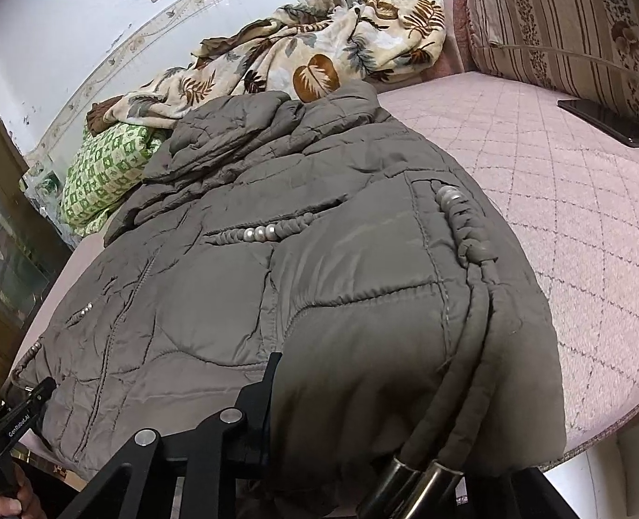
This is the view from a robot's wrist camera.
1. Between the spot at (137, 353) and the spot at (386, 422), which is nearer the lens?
The spot at (386, 422).
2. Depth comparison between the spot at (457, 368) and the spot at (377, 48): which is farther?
The spot at (377, 48).
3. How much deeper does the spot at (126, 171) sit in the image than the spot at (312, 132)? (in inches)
About 12.5 inches.
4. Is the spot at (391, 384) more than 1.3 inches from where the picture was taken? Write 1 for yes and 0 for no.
1
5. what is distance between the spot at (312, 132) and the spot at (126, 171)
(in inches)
About 24.3 inches.
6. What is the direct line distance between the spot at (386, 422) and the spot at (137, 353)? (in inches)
About 6.2 inches.
